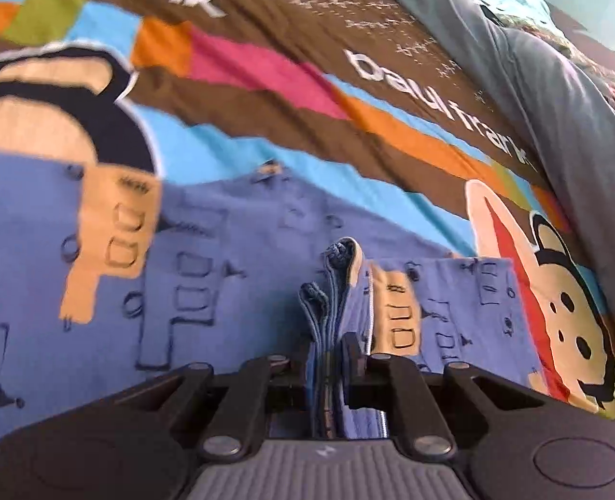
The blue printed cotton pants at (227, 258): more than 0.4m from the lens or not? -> Nope.
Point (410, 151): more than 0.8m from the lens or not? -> Nope.
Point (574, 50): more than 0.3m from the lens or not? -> Yep.
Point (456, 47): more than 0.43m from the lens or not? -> Yep.
